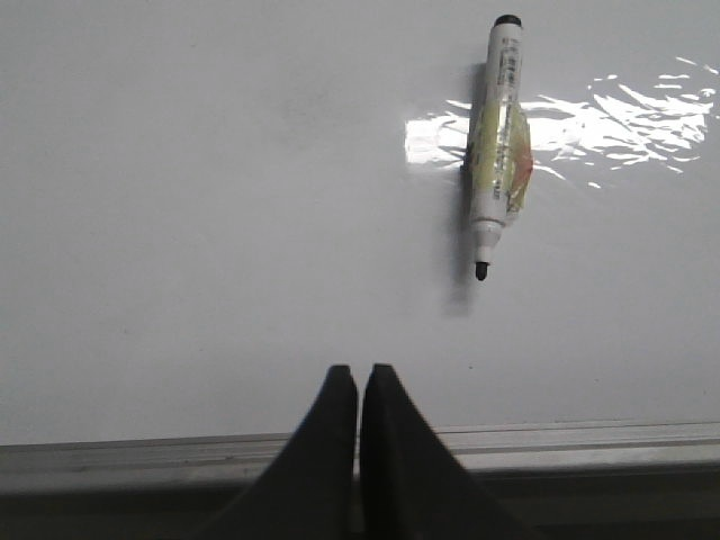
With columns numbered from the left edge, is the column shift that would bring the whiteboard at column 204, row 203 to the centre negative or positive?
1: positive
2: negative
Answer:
1
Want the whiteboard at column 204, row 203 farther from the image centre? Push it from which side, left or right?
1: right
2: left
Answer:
1
